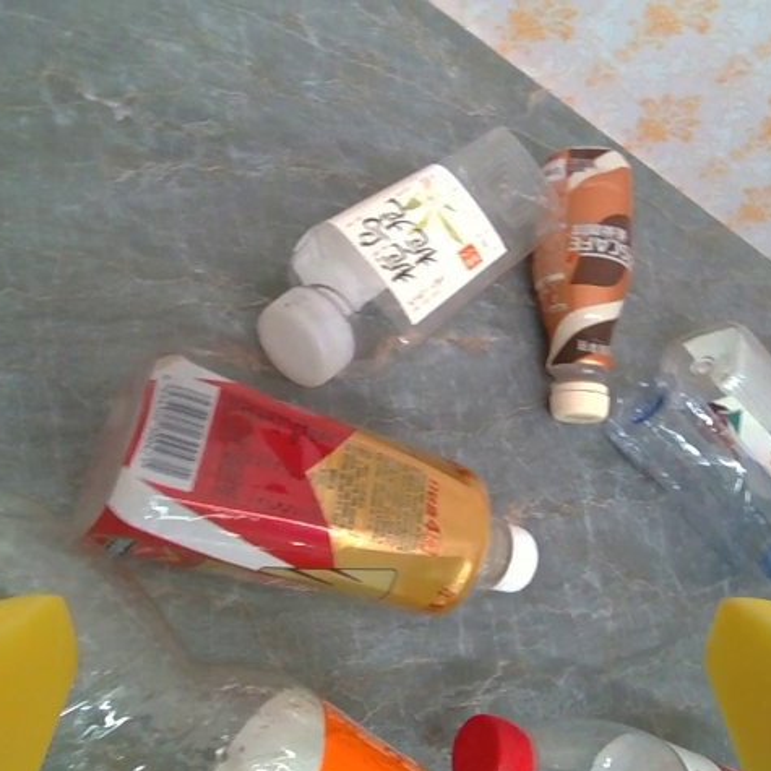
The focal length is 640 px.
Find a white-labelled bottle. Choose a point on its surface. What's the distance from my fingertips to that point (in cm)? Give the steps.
Where the fingertips would meet: pixel (389, 627), depth ≈ 9.4 cm
White-labelled bottle: pixel (419, 247), depth ≈ 29.0 cm
Forward = object depth − fingertip depth = 29.0 − 9.4 = 19.6 cm
Right of the fingertips ≈ 1.6 cm
Down from the fingertips ≈ -10.0 cm
Distance = √(forward² + right² + down²) = √(19.6² + 1.6² + (-10.0)²) = 22.1 cm
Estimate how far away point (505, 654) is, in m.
0.312
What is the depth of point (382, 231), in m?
0.283
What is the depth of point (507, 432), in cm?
35.8
